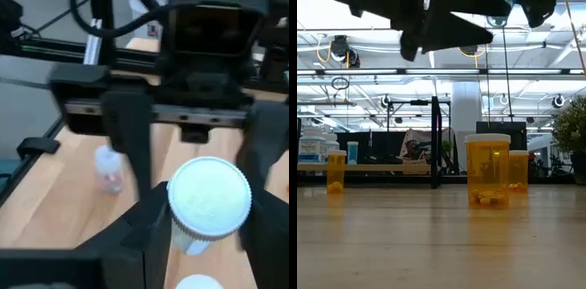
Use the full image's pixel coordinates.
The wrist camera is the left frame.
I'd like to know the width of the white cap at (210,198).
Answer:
27 millimeters
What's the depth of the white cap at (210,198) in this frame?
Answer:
91 millimeters
